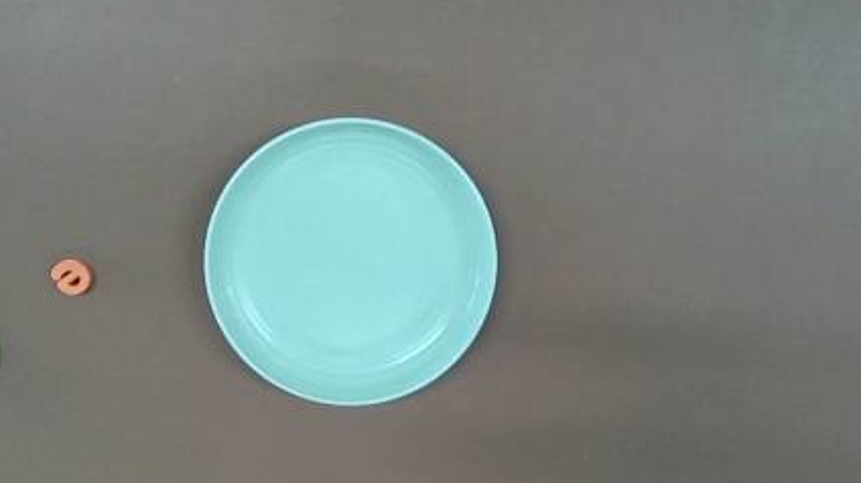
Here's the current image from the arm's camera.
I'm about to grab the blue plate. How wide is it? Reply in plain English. Looks like 19.8 centimetres.
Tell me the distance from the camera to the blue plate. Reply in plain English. I'd say 55.1 centimetres.
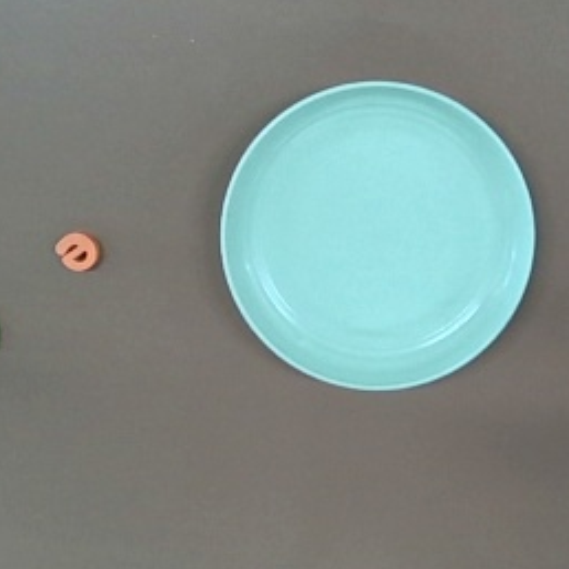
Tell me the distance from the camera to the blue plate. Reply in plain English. I'd say 55.6 centimetres.
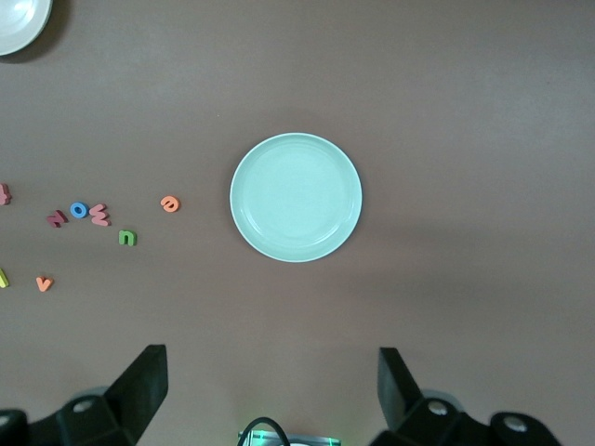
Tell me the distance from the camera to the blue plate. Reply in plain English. I'd say 55.8 centimetres.
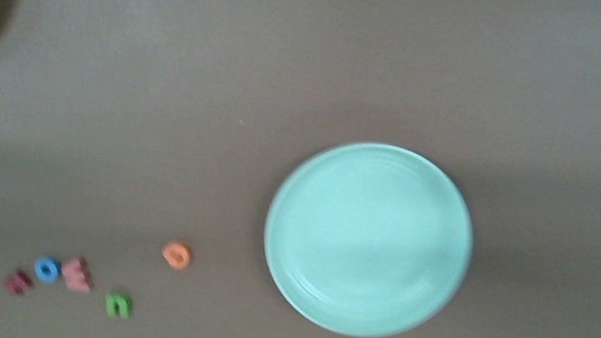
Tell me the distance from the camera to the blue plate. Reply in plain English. I'd say 44.5 centimetres.
